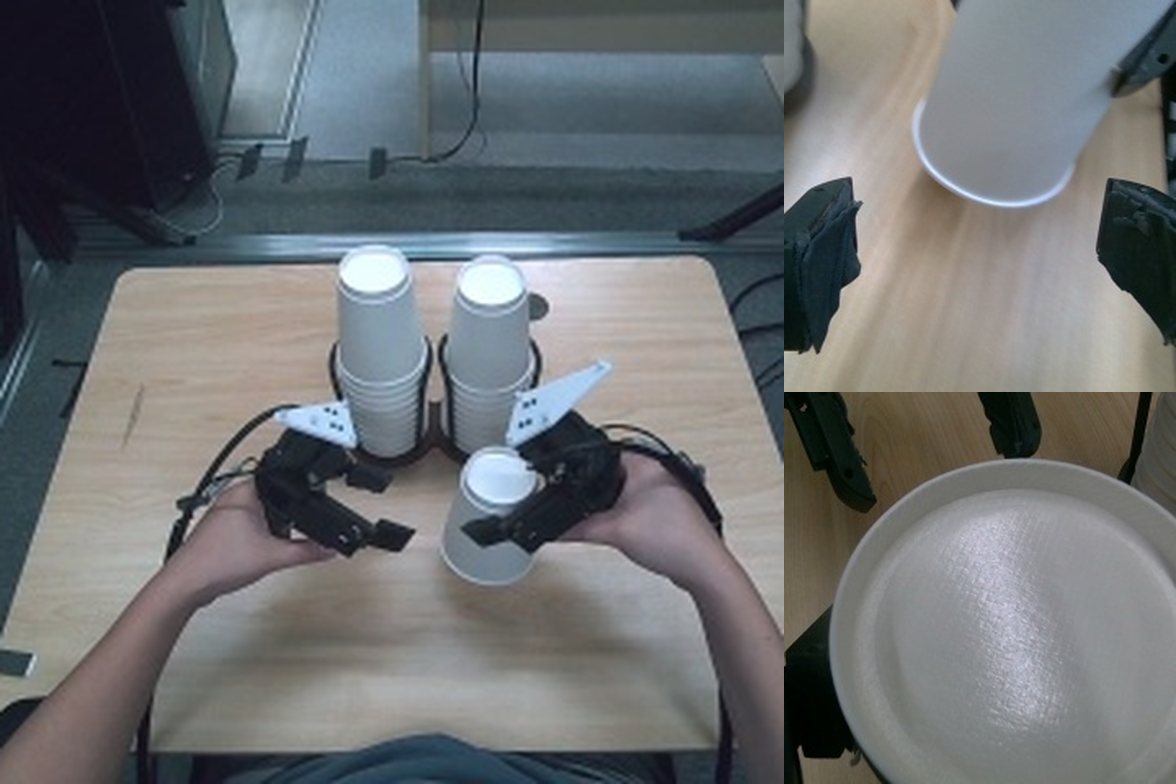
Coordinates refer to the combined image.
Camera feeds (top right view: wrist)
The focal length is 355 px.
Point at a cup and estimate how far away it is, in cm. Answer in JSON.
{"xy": [1021, 98], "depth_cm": 12.5}
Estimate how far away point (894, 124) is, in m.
0.239
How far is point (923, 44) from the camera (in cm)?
28.8
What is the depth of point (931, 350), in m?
0.177
